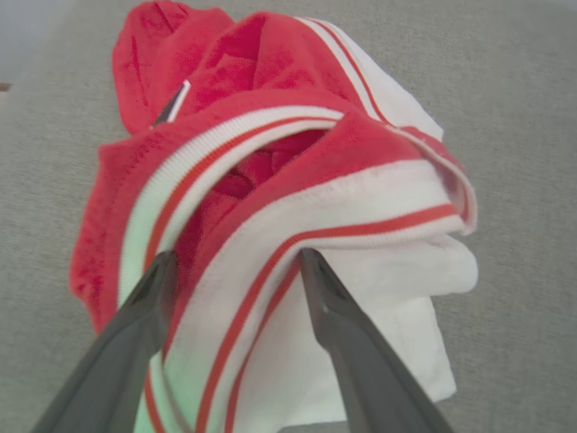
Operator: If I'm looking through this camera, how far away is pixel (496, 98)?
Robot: 253 millimetres from the camera.
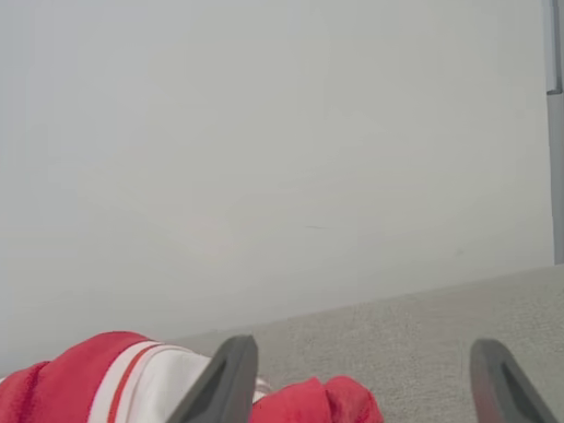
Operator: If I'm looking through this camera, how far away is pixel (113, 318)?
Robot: 576 millimetres from the camera.
